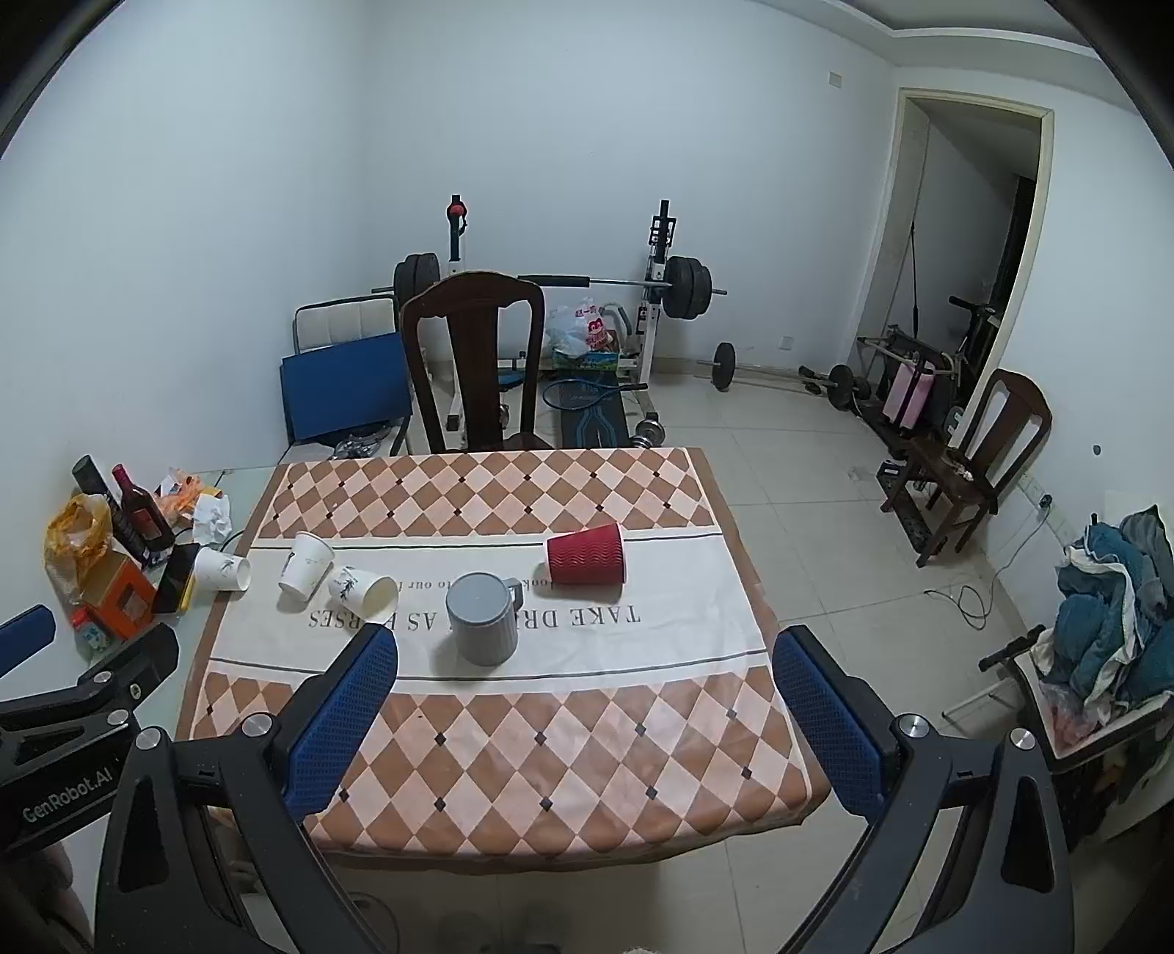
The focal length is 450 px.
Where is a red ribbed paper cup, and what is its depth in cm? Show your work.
Pixel: (588, 555)
Endpoints: (547, 563), (623, 553)
Size in the image = sqrt((623 - 547)^2 + (563 - 553)^2) = 77 px
Real size ≈ 10.0 cm
Distance = focal length * real size / size in the image = 450 * 10.0 / 77 = 58.4 cm
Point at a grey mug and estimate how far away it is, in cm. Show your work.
Pixel: (483, 618)
Endpoints: (450, 624), (515, 616)
Size in the image = sqrt((515 - 450)^2 + (624 - 616)^2) = 65 px
Real size ≈ 7.3 cm
Distance = focal length * real size / size in the image = 450 * 7.3 / 65 = 50.5 cm
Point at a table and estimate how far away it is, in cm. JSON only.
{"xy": [558, 742], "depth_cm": 45.6}
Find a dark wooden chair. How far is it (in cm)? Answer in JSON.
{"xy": [474, 360], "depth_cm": 119.5}
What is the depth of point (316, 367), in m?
1.211
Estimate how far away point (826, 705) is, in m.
0.080
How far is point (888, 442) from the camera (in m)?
2.242
